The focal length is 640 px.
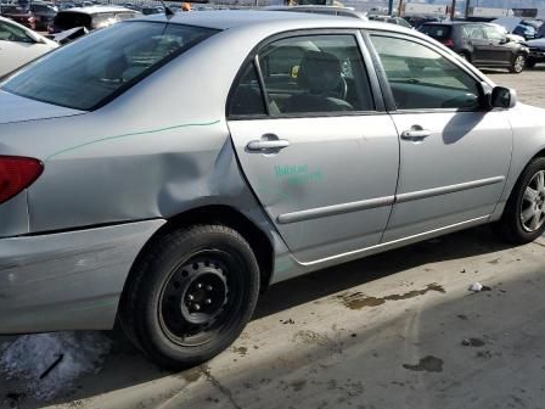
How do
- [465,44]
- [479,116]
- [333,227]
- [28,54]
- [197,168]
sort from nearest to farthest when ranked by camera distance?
1. [197,168]
2. [333,227]
3. [479,116]
4. [28,54]
5. [465,44]

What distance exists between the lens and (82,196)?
2418mm

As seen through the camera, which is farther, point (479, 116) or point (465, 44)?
point (465, 44)

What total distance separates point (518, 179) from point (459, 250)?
0.64 meters

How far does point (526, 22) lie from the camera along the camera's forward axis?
41.7 meters

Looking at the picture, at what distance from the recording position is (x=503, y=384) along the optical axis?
298 cm

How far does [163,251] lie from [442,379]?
4.69ft

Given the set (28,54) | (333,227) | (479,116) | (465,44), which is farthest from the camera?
(465,44)

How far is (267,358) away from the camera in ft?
10.2

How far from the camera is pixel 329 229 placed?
3.29m

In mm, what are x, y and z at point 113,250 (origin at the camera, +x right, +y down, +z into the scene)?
(-632, 181, 2515)

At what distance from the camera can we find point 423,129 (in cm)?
361

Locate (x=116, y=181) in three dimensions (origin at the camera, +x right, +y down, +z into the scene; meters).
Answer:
(-0.62, -0.09, 2.49)

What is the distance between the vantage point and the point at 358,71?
347 centimetres

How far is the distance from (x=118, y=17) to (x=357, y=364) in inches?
486

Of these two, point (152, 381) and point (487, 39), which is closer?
point (152, 381)

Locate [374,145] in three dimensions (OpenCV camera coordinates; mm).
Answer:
(533, -311, 3362)

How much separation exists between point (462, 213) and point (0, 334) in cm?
280

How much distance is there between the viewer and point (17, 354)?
9.85 feet

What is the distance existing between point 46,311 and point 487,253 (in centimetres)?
319

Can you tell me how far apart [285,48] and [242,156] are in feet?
2.32

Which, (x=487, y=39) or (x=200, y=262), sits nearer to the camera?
(x=200, y=262)

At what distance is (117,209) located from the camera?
251cm
